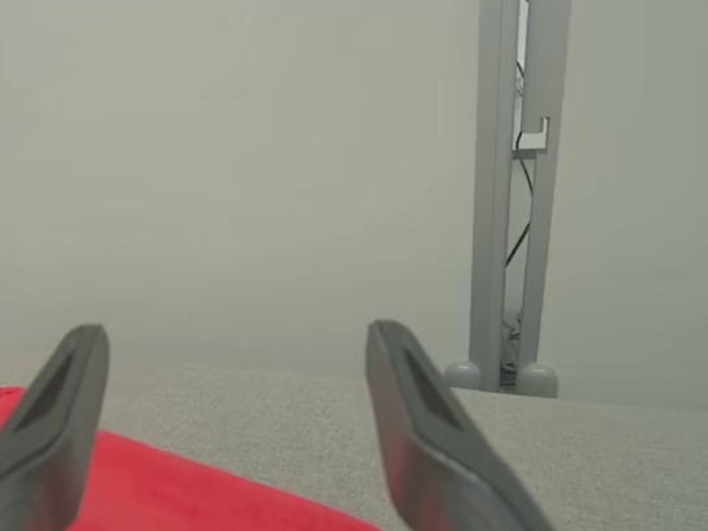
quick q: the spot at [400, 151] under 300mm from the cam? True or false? False
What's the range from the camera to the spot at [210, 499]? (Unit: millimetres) I'd estimate 267mm.
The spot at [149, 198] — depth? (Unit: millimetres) 723mm or so.
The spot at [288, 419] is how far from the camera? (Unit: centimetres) Approximately 40.2cm.
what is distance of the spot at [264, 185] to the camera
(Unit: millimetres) Roughly 700mm from the viewpoint.
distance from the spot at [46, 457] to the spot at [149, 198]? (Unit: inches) About 27.1in, straight-line.
